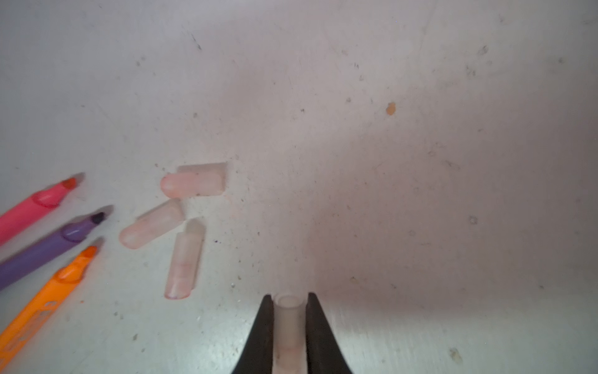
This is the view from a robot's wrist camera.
point-to-point distance the orange pen at column 42, row 298–the purple pen at column 48, row 246: 3.1 centimetres.
depth at the orange pen at column 42, row 298: 13.5 centimetres.
camera range to the counter at column 420, row 162: 12.7 centimetres.
distance from camera to the spot at pixel column 215, row 240: 13.8 centimetres.
deeper object, the spot at pixel column 402, row 293 vs the spot at pixel column 110, row 219: The spot at pixel column 110, row 219.
the purple pen at column 48, row 246 z distance from camera: 13.9 centimetres.
the spot at pixel column 252, row 77 depth value: 14.6 centimetres.
